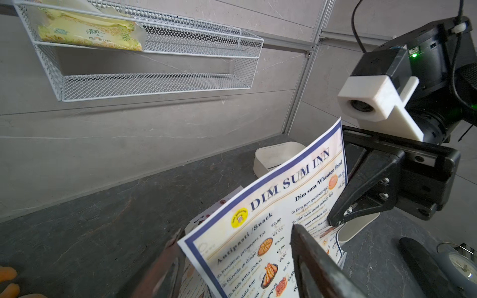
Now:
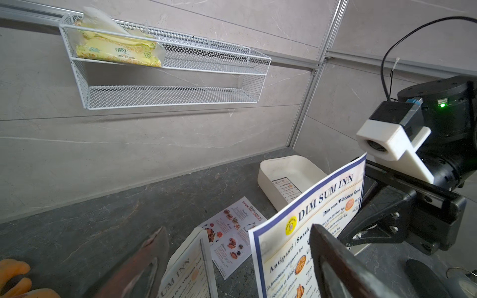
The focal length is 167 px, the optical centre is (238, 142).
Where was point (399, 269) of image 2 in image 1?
[392, 247]
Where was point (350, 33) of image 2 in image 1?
[346, 11]
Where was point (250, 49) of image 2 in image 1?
[240, 30]
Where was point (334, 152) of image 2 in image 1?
hidden
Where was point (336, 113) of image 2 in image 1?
[331, 96]
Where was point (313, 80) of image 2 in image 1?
[308, 63]
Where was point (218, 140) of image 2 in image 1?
[211, 129]
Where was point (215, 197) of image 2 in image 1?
[210, 188]
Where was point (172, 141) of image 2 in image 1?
[163, 133]
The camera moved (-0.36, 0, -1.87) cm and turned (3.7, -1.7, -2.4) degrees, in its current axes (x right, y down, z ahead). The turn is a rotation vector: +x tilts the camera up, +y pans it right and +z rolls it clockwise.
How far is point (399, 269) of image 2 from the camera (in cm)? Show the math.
Match in image 1: (392, 247)
Lens distortion: small, but non-square pixels can throw off triangulation
Depth: about 46.7 cm
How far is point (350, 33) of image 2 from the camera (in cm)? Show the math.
Match in image 1: (346, 11)
Lens distortion: small, but non-square pixels can throw off triangulation
Depth: about 69.8 cm
